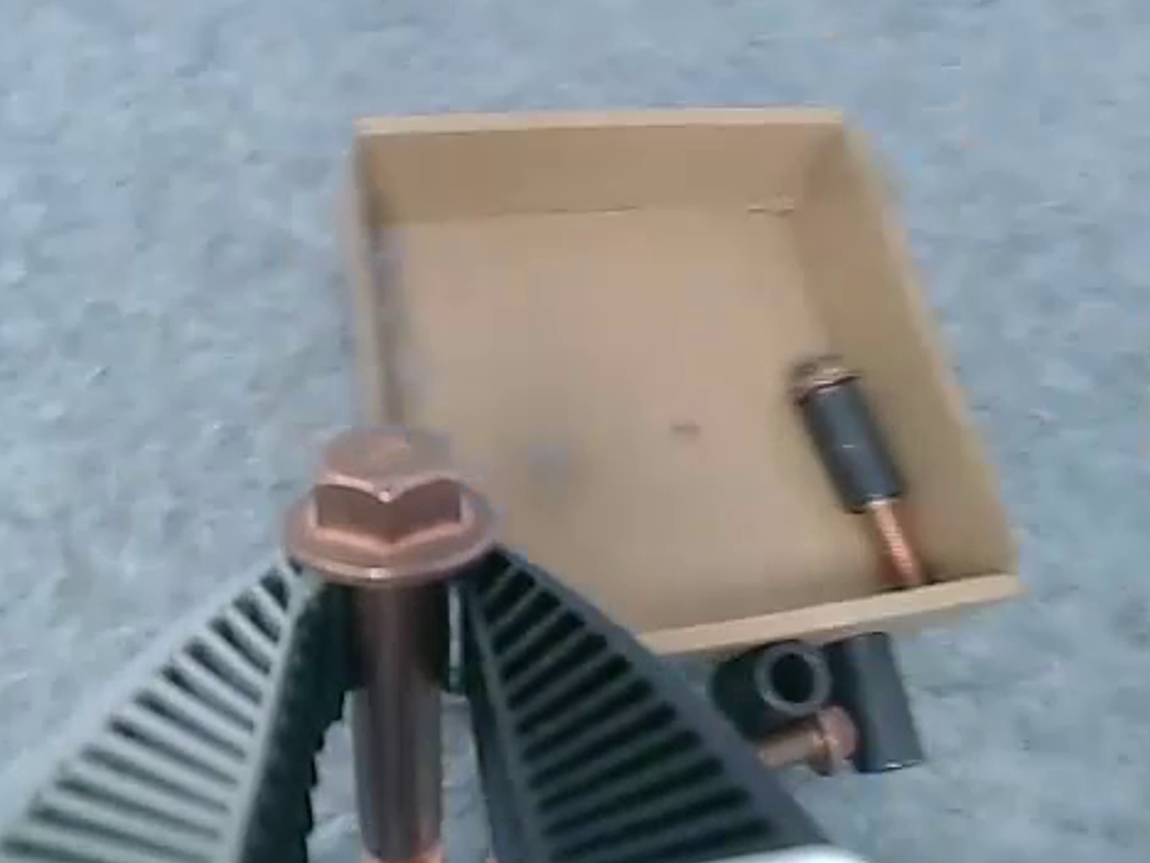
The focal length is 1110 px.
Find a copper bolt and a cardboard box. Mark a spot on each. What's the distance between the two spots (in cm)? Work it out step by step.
Copper bolt: pixel (387, 522), depth ≈ 10.9 cm
Cardboard box: pixel (595, 291), depth ≈ 36.3 cm
Gap across the image ≈ 7.2 cm
Depth gap = 36.3 - 10.9 = 25.4 cm
Distance = √(gap across the image² + depth gap²) = √(7.2² + 25.4²) = 26.4 cm
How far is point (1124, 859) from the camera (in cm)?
31.1
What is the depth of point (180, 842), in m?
0.081
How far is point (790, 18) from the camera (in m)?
0.440
